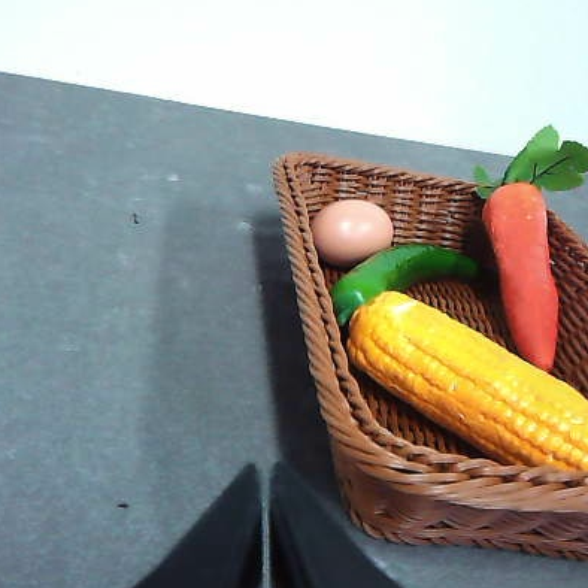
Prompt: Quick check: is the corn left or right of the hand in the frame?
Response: right

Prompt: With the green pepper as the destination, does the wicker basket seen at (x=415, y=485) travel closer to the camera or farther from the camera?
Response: farther

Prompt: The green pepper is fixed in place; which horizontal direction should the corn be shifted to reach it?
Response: left

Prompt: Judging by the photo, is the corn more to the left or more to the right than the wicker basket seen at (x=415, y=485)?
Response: right

